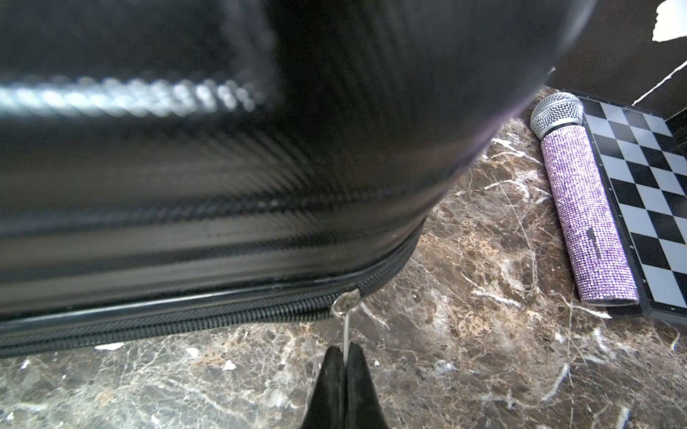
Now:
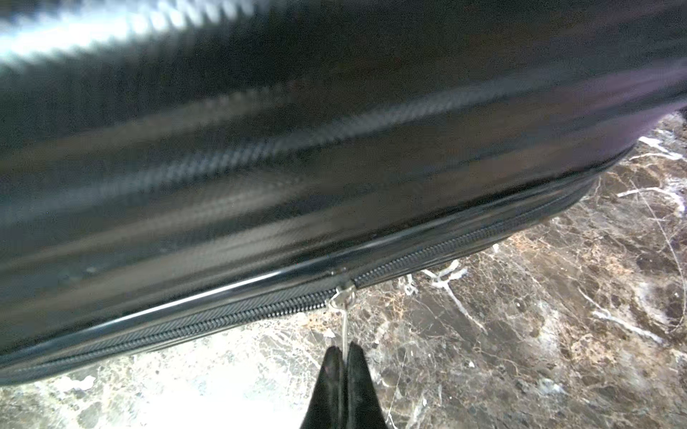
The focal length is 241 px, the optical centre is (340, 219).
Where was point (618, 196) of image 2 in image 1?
[485, 189]
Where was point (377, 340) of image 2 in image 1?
[283, 361]
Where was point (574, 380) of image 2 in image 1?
[462, 355]
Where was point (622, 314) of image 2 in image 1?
[493, 289]
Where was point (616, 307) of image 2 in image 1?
[489, 283]
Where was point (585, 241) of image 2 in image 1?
[463, 230]
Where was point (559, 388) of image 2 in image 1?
[451, 366]
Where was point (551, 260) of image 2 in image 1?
[439, 251]
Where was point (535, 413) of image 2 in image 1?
[433, 394]
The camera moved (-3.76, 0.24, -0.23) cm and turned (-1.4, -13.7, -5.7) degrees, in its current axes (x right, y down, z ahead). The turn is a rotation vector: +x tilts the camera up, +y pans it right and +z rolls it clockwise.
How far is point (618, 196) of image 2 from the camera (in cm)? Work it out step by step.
Match in image 1: (485, 189)
Lens distortion: small
With the camera's turn undone = (485, 189) rotated by (1.4, 13.7, 5.7) degrees = (583, 197)
Parallax in x = 583 - 618 = -35 px
Pixels from centre = 583 - 340 = 243 px
Depth = (focal length * move right - pixels from centre * move ahead) / parallax = (241 * (-3.76) - 243 * (-0.23)) / (-35) = (-906.16 - (-55.89)) / (-35) = -850.27 / (-35) = 24.3 cm
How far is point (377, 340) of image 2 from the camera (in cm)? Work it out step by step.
Match in image 1: (283, 361)
Lens distortion: small, but non-square pixels can throw off triangulation
Estimated depth ~ 19.4 cm
